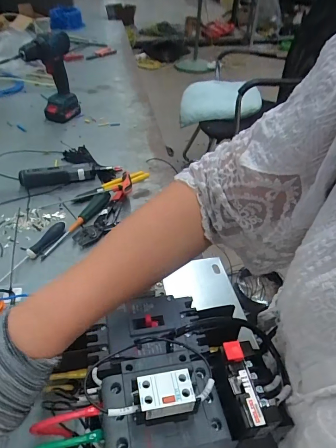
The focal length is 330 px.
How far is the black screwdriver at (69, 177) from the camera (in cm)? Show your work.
Edges: (18, 180), (119, 168)
Real size parallel to the image plane ≈ 21.6 cm
Size in the image = √((119 - 18)² + (180 - 168)²) = 102 px
Distance = focal length · real size / size in the image = 330 · 21.6 / 102 = 69.9 cm
